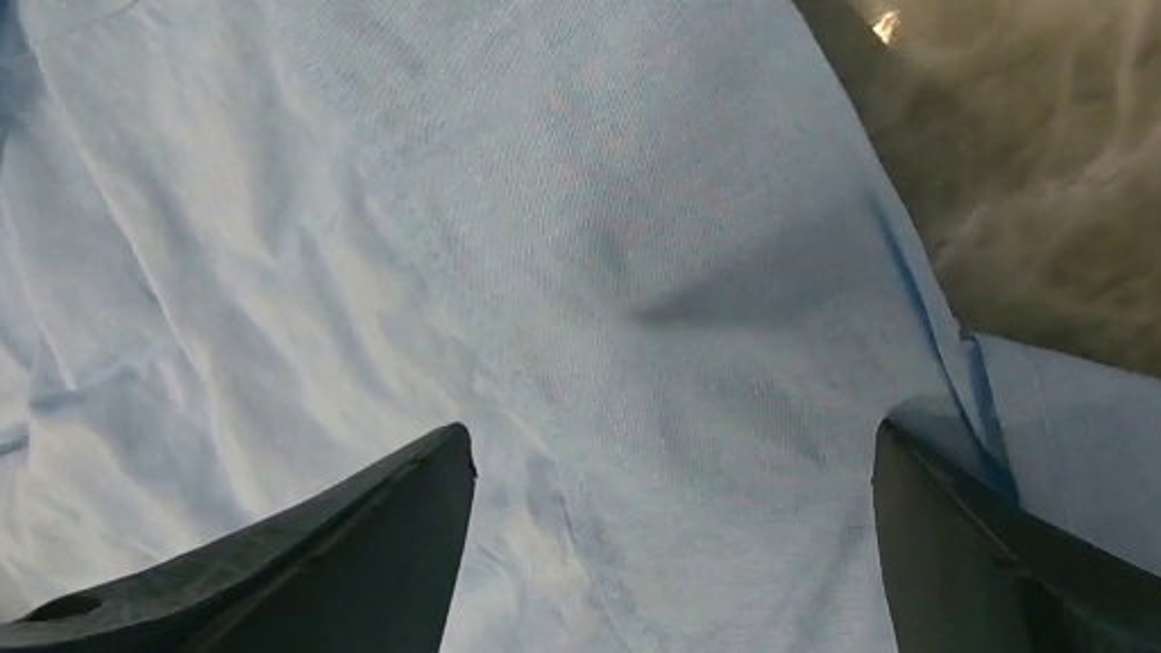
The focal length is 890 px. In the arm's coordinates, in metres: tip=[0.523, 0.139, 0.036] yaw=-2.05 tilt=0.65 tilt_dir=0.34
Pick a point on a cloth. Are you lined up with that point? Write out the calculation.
Cloth: pixel (393, 119)
Going straight down, the gripper lands at: (724, 399)
Gap right in the image: about -0.070 m
Gap up in the image: about 0.046 m
Image right, in the arm's axes = (cos(yaw), sin(yaw)) = (cos(-2.05), sin(-2.05)) = (-0.461, -0.887)
Image up, in the arm's axes = (-sin(yaw), cos(yaw)) = (0.887, -0.461)
Move = gap right * image right + gap up * image up = -0.070 * (-0.461, -0.887) + 0.046 * (0.887, -0.461) = (0.073, 0.041) m
Goal = tip + move = (0.523, 0.139) + (0.073, 0.041) = (0.596, 0.180) m
Length of the move = sqrt(0.073^2 + 0.041^2) = 0.084 m
Lined up (within 0.02 m)? 0.084 >= 0.02, so no
